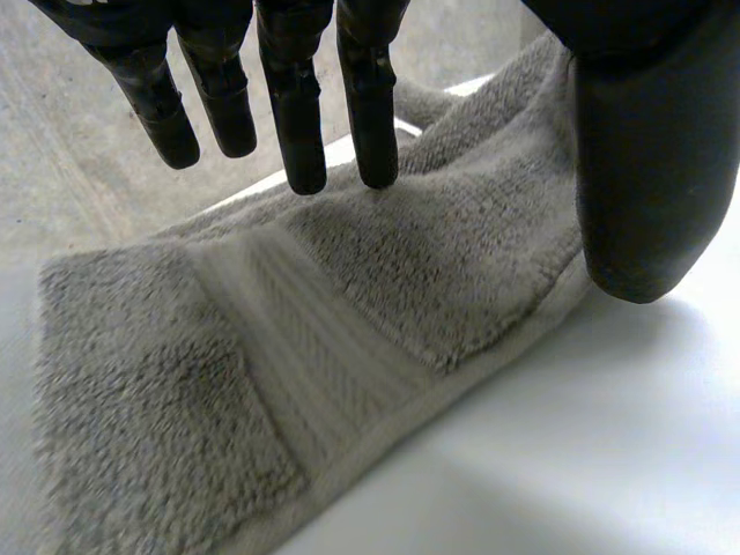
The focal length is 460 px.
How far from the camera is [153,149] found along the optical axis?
0.61 m

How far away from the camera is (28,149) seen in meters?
0.53

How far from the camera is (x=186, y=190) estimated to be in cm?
64.5

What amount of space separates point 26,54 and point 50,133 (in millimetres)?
87

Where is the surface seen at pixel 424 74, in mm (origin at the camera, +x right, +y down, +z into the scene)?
(111, -426, 931)

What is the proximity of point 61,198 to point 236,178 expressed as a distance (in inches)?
9.04

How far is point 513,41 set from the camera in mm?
1115

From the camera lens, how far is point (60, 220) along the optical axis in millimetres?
551

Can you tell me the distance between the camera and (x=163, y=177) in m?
0.62

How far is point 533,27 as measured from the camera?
3.768 ft

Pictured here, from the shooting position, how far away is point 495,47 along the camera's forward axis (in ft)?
3.51

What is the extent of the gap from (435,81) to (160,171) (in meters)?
0.60

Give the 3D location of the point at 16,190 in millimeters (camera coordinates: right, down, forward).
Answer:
(-411, -106, 522)

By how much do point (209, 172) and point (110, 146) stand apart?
0.429ft

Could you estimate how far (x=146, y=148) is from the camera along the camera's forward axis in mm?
607

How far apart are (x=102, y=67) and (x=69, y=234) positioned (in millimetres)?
215

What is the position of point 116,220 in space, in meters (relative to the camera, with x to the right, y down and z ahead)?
(-0.333, -0.080, 0.589)

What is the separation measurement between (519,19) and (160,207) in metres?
0.99
